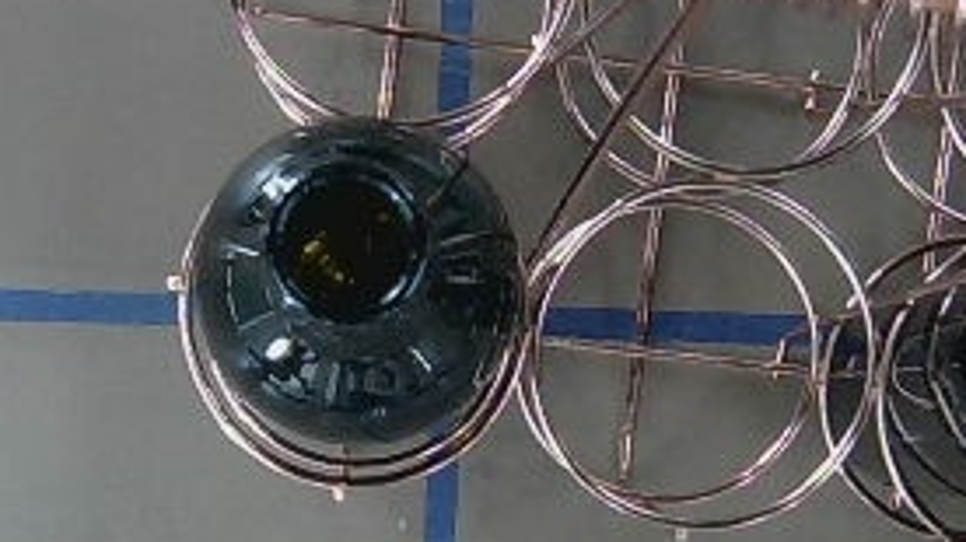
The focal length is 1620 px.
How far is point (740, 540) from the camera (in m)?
0.516
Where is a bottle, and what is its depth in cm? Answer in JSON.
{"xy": [351, 271], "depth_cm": 25.4}
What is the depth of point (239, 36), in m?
0.497
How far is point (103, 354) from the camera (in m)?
0.505
